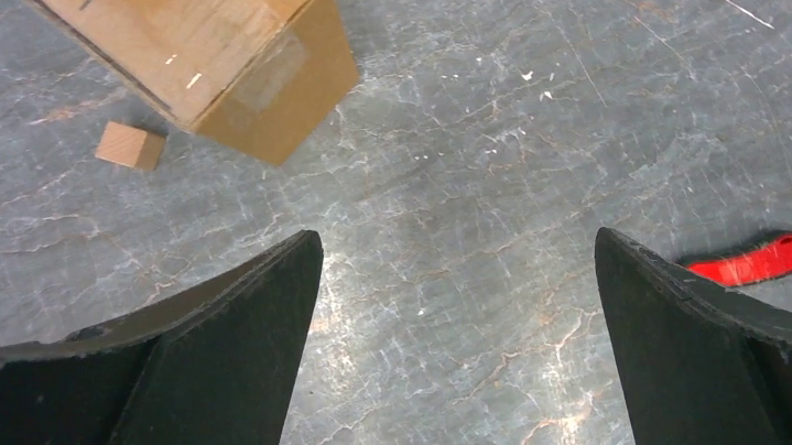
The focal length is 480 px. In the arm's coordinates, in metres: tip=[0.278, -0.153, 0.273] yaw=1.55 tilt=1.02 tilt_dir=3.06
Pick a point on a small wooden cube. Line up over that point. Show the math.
Small wooden cube: pixel (130, 147)
Where the gripper would land: (425, 245)
Offset right in the image ≈ -0.228 m
Offset up in the image ≈ 0.074 m
Image right, in the arm's axes = (cos(yaw), sin(yaw)) = (cos(1.55), sin(1.55)) = (0.021, 1.000)
Image up, in the arm's axes = (-sin(yaw), cos(yaw)) = (-1.000, 0.021)
Move = offset right * image right + offset up * image up = -0.228 * (0.021, 1.000) + 0.074 * (-1.000, 0.021) = (-0.079, -0.226) m
New position = tip + move = (0.278, -0.153) + (-0.079, -0.226) = (0.199, -0.379) m
Length of the move = sqrt((-0.079)^2 + (-0.226)^2) = 0.239 m
Lined up already (within 0.02 m)? 0.239 >= 0.02, so no
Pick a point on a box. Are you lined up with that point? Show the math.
Box: pixel (197, 15)
Where the gripper would land: (425, 245)
Offset right in the image ≈ -0.128 m
Offset up in the image ≈ 0.119 m
Image right, in the arm's axes = (cos(yaw), sin(yaw)) = (cos(1.55), sin(1.55)) = (0.021, 1.000)
Image up, in the arm's axes = (-sin(yaw), cos(yaw)) = (-1.000, 0.021)
Move = offset right * image right + offset up * image up = -0.128 * (0.021, 1.000) + 0.119 * (-1.000, 0.021) = (-0.122, -0.126) m
New position = tip + move = (0.278, -0.153) + (-0.122, -0.126) = (0.156, -0.279) m
Length of the move = sqrt((-0.122)^2 + (-0.126)^2) = 0.175 m
Lined up (within 0.02 m)? 0.175 >= 0.02, so no
